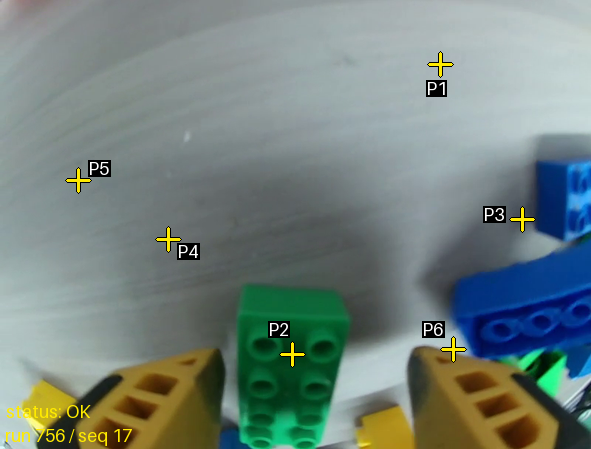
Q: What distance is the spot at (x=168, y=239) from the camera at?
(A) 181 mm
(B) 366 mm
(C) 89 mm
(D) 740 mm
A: C
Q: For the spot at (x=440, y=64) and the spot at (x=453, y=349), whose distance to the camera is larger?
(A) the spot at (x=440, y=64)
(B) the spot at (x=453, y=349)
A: B
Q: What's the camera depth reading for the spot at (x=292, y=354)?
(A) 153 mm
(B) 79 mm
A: B
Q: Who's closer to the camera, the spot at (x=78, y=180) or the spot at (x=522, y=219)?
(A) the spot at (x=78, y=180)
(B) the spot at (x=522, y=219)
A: A
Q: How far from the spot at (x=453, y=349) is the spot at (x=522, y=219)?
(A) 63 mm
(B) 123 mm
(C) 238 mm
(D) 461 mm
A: A
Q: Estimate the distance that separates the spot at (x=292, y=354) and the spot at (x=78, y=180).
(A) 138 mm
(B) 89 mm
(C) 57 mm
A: B
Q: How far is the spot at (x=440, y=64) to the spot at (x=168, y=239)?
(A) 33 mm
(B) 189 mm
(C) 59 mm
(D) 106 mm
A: D
